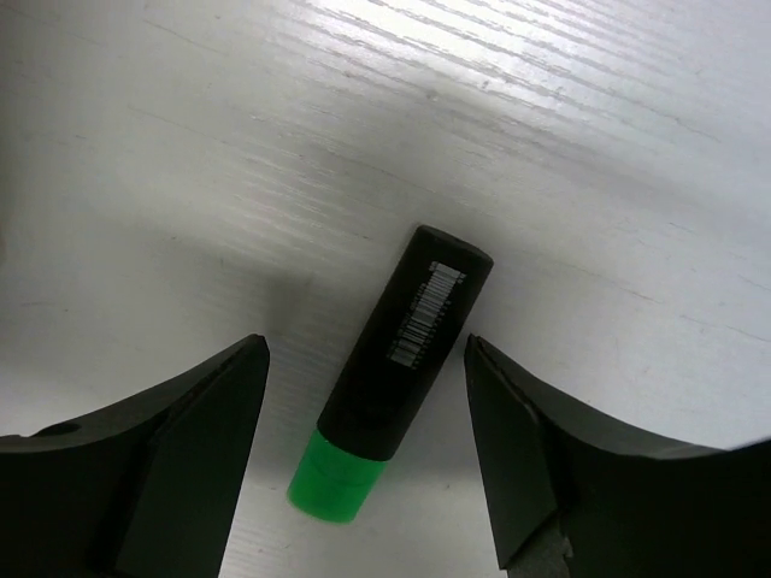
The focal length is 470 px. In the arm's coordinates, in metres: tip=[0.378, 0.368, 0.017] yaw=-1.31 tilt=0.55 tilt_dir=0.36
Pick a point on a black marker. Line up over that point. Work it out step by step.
Black marker: pixel (411, 331)
Going straight down, the gripper lands at: (365, 348)
Offset right in the picture ≈ 0.014 m
Offset up in the picture ≈ 0.011 m
Picture right, in the arm's axes = (cos(yaw), sin(yaw)) = (cos(-1.31), sin(-1.31)) = (0.258, -0.966)
Picture up, in the arm's axes = (-sin(yaw), cos(yaw)) = (0.966, 0.258)
Move = offset right × picture right + offset up × picture up = 0.014 × (0.258, -0.966) + 0.011 × (0.966, 0.258) = (0.014, -0.011) m
Target = tip + move = (0.378, 0.368) + (0.014, -0.011) = (0.392, 0.357) m
Distance to move = √(0.014² + (-0.011)²) = 0.018 m
Lined up to begin with (within 0.02 m)? 0.018 < 0.02, so yes
